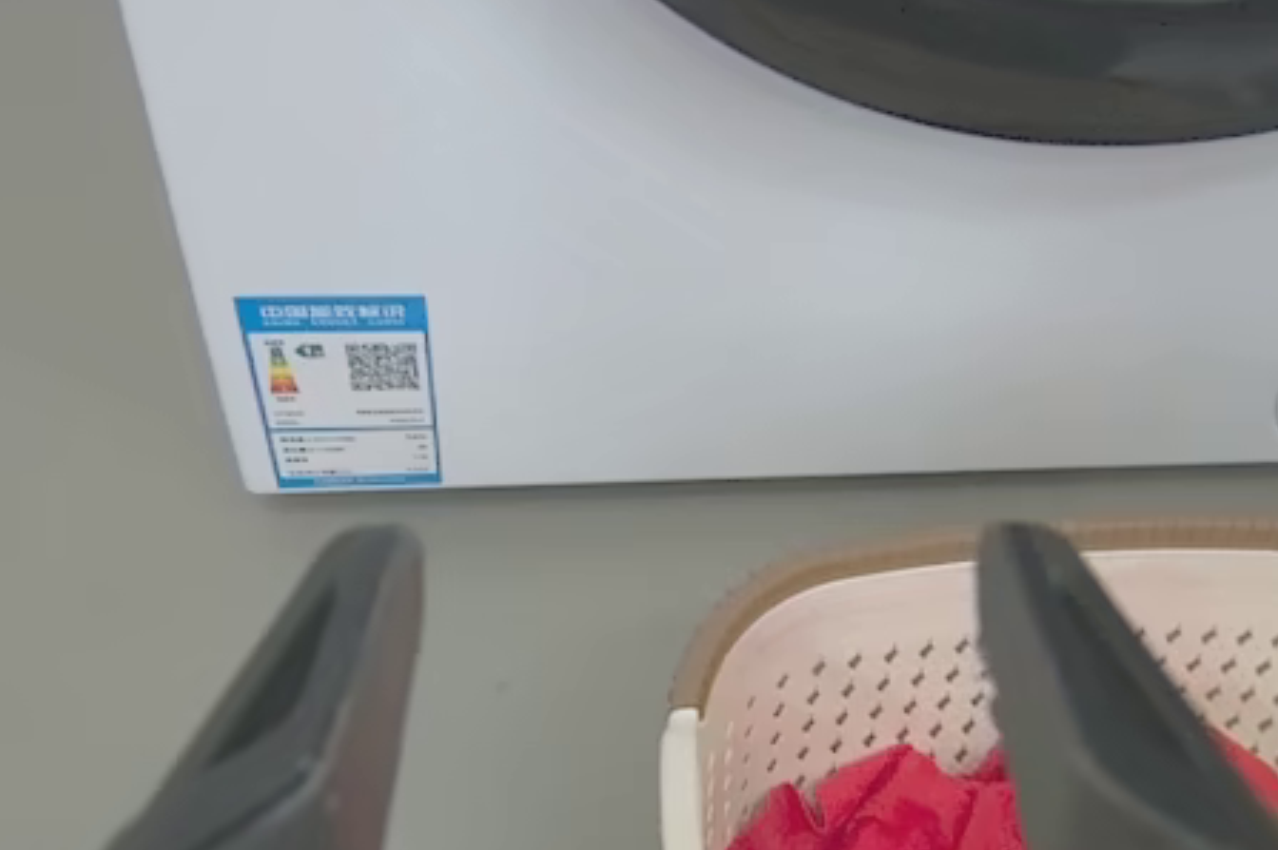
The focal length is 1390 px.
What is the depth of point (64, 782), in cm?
50.1
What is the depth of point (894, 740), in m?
0.482
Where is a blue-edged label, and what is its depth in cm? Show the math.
Pixel: (338, 349)
Edge pixels: (258, 394), (431, 388)
Size in the image = √((431 − 258)² + (394 − 388)²) = 173 px
Physical size ≈ 6.3 cm
Distance = focal length × physical size ÷ size in the image = 1390 × 6.3 ÷ 173 = 50.6 cm
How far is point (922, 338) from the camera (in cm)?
52.4
